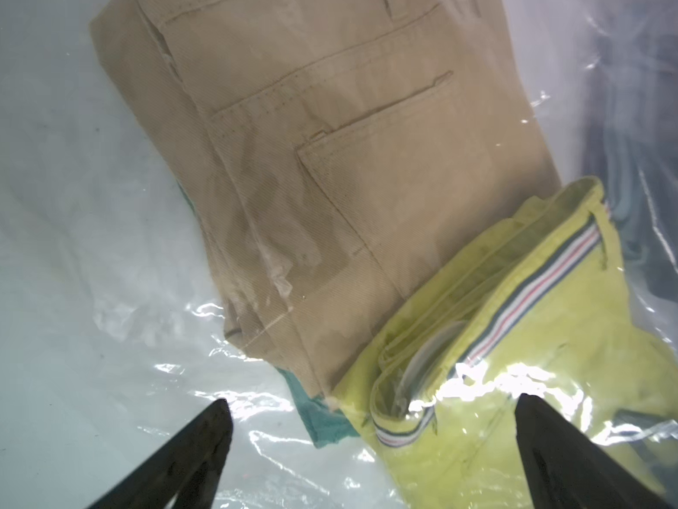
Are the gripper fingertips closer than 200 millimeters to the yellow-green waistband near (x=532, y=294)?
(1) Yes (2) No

1

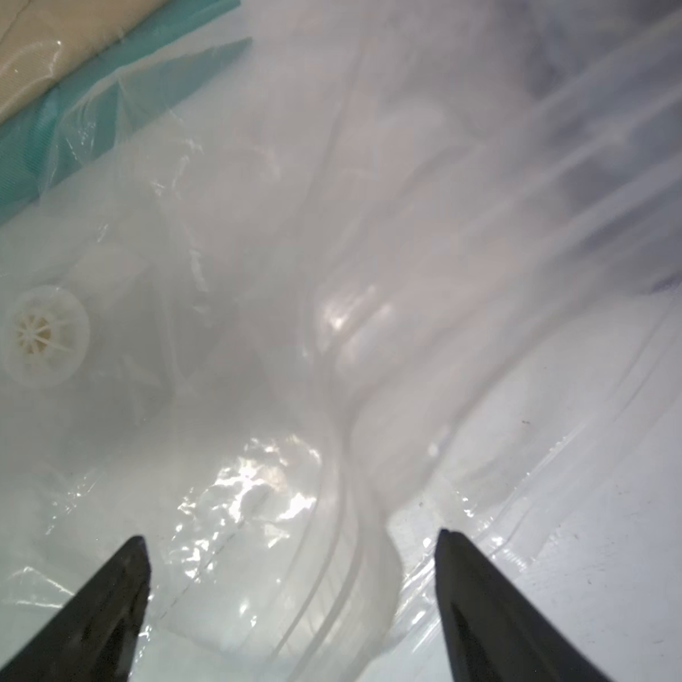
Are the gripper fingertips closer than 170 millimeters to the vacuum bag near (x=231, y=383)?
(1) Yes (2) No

1

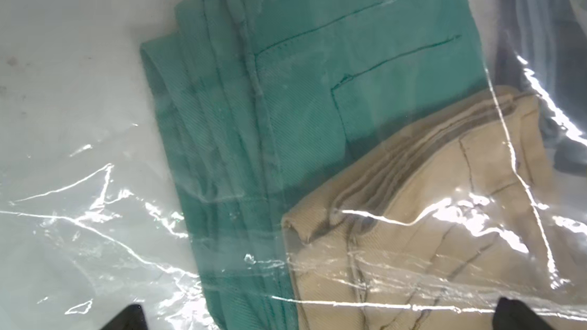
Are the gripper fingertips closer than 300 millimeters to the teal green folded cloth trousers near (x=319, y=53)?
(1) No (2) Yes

2

